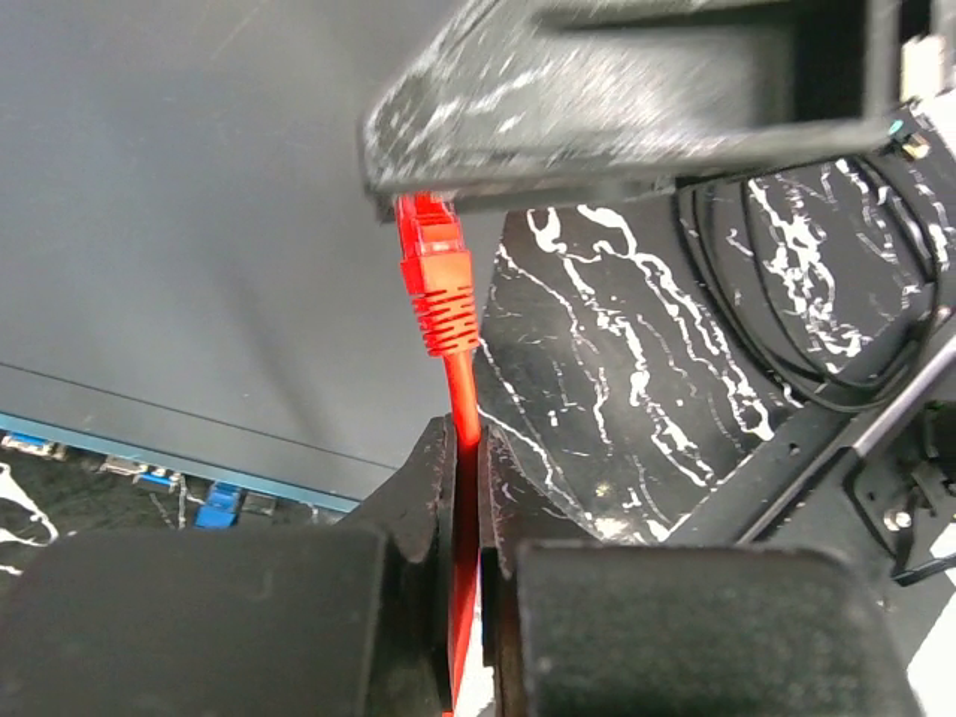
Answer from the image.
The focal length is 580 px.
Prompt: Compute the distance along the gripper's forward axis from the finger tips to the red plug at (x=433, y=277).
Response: 0.011 m.

